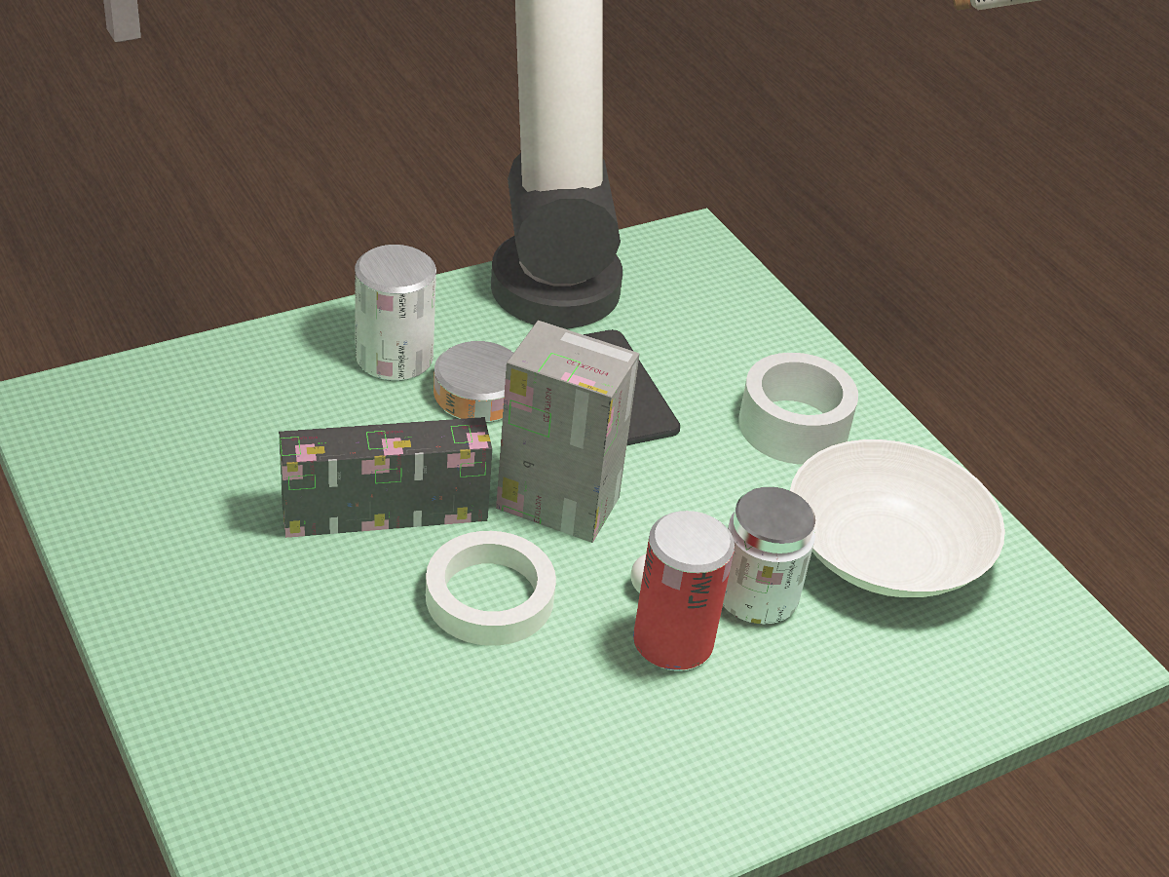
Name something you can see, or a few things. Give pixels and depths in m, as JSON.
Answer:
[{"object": "box", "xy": [565, 430], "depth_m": 1.358}]

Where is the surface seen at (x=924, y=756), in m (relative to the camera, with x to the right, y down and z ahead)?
(0.264, 0.247, 1.285)

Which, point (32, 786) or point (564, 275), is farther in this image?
point (32, 786)

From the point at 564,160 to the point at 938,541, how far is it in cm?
48.8

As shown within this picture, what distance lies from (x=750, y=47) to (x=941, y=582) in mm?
2328

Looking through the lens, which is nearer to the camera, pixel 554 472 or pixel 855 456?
pixel 554 472

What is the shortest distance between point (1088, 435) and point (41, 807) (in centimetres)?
167.3

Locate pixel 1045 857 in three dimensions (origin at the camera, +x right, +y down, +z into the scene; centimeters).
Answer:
(57.0, 51.8, 204.9)

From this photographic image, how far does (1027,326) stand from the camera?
287.1 cm

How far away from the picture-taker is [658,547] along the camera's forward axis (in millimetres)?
1259

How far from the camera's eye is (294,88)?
10.659 feet

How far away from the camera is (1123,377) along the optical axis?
2788 millimetres

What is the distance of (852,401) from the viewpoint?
1524mm

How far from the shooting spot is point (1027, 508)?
2.52 meters

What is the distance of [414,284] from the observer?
1.50 metres

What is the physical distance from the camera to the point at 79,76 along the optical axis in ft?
10.54

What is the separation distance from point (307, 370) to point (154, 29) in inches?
80.93

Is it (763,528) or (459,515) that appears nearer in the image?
(763,528)
